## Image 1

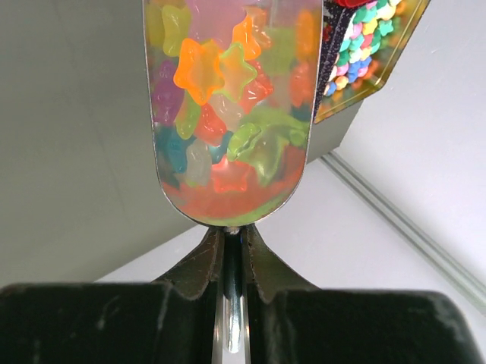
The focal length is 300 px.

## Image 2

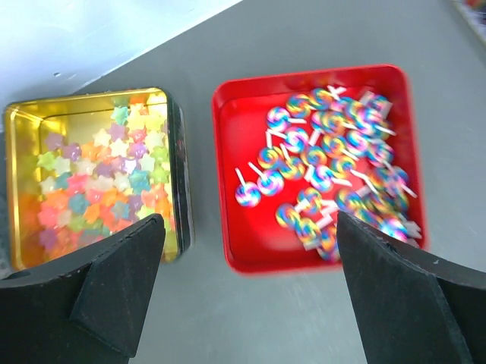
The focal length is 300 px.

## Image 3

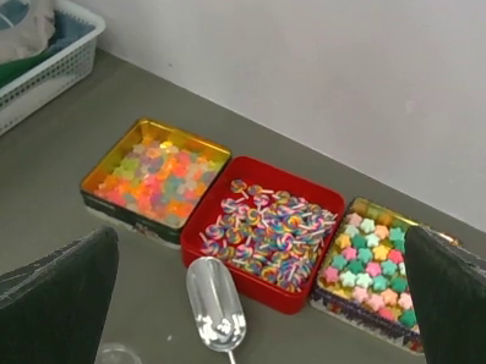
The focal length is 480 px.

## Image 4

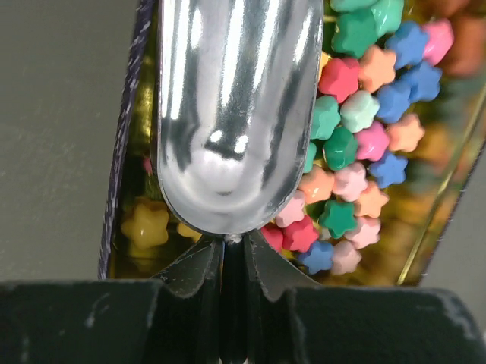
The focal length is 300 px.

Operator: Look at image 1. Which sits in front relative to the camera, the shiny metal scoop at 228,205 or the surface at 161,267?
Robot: The shiny metal scoop at 228,205
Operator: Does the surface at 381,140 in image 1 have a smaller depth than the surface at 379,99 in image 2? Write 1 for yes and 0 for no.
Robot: 0
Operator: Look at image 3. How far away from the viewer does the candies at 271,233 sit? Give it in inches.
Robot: 27.7 inches
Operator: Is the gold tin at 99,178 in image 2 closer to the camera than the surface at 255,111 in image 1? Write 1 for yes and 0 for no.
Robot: 0
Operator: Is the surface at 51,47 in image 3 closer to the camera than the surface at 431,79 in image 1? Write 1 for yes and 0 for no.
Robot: 0
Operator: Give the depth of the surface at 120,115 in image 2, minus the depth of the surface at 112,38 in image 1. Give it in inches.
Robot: 3.9 inches
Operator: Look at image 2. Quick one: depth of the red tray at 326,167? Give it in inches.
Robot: 12.6 inches
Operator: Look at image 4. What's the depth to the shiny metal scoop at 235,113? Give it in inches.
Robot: 4.1 inches
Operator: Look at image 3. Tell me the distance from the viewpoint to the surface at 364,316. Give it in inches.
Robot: 23.7 inches
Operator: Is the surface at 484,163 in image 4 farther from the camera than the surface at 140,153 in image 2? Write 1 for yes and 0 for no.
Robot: 0
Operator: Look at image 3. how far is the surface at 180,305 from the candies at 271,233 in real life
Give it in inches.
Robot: 6.5 inches
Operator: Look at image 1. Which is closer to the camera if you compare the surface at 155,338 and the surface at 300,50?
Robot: The surface at 155,338
